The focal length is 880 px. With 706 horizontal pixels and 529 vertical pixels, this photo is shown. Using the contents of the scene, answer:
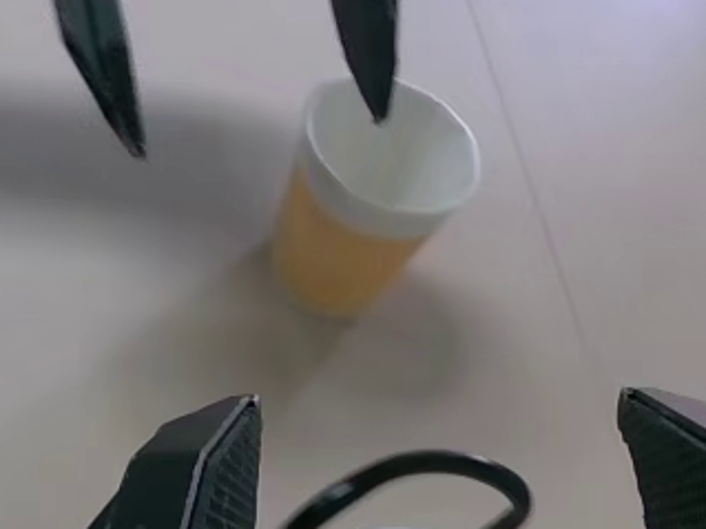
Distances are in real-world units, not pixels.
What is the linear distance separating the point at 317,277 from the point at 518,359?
0.109 meters

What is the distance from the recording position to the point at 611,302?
46.2cm

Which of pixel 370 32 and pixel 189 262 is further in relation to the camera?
pixel 189 262

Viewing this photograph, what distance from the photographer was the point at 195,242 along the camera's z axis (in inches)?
15.17

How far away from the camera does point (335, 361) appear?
1.232 feet

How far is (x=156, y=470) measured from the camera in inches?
3.10

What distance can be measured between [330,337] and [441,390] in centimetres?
5.5

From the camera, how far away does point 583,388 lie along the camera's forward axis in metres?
0.418

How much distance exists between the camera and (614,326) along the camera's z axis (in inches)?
17.79

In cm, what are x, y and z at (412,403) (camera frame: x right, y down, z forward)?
(2.6, 6.1, 37.7)

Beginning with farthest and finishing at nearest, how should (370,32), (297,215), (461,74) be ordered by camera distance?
(461,74) → (297,215) → (370,32)

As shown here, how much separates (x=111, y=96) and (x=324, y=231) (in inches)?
4.71

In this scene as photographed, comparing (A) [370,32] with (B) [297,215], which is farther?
(B) [297,215]

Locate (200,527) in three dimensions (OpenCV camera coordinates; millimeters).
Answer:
(-13, 22, 72)

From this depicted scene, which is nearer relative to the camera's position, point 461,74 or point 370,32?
point 370,32

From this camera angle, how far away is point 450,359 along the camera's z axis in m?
0.400

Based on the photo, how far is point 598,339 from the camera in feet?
1.447

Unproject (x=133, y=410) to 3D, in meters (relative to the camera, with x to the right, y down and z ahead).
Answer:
(-0.083, 0.055, 0.327)

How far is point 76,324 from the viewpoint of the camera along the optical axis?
34.1cm

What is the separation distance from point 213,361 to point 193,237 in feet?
0.206

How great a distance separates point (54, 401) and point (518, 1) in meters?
0.432

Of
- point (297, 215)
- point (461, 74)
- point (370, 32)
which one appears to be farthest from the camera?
point (461, 74)

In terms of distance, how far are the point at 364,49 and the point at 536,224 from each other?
0.225m
